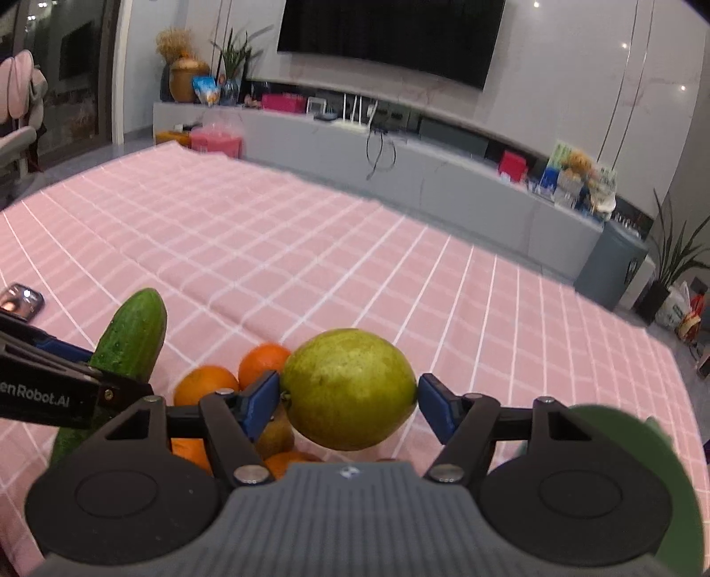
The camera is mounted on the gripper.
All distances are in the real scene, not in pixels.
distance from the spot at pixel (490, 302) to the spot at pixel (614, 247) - 47.3 inches
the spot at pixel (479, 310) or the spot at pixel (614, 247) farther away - the spot at pixel (614, 247)
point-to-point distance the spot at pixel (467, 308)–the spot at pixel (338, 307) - 5.7 inches
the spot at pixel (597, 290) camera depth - 46.6 inches
